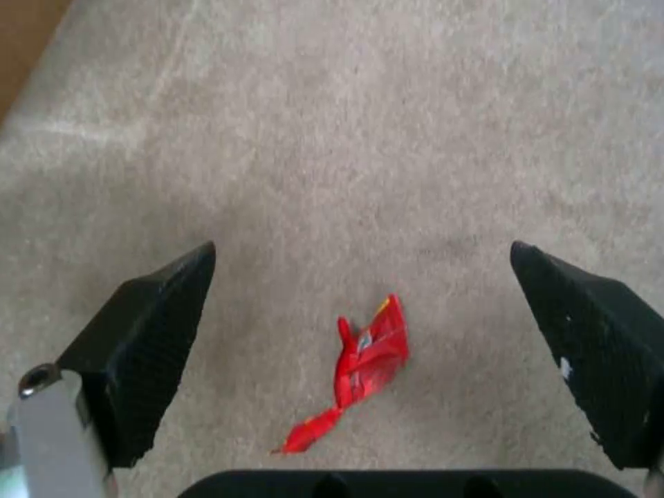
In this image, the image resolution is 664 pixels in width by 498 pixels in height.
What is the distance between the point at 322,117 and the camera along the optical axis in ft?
1.145

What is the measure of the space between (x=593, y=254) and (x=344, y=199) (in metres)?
0.208

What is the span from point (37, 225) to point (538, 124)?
0.511m

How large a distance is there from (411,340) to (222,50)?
1.099 ft

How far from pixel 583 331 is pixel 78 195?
0.436 meters

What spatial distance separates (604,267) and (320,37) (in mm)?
327

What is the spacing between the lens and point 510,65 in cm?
33.9

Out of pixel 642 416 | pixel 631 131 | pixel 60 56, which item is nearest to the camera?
pixel 642 416

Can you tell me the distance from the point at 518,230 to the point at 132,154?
39.0cm

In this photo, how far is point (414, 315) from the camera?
271 mm

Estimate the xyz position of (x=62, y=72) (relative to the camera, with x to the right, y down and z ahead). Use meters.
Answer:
(-0.350, -0.171, 0.431)

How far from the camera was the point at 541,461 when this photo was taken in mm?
230

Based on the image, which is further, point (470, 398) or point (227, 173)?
point (227, 173)

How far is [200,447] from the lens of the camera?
261 millimetres

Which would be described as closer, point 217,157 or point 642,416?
point 642,416

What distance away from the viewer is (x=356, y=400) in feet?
0.825

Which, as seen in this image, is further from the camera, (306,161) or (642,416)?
(306,161)

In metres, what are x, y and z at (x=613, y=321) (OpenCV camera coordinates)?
(0.063, 0.012, 0.074)

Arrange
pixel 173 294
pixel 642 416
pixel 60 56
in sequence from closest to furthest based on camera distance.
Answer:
1. pixel 642 416
2. pixel 173 294
3. pixel 60 56

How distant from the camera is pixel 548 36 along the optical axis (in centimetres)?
34.5

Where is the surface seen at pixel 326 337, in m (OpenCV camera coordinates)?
(-0.005, 0.055, 0.275)

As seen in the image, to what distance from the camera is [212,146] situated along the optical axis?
354 mm

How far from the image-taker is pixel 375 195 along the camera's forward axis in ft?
1.018
